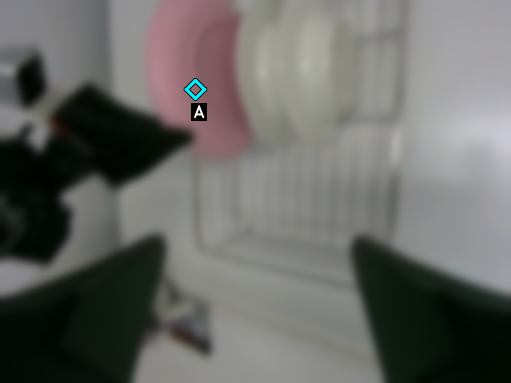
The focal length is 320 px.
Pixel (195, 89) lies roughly 23.3 centimeters from the fingertips.
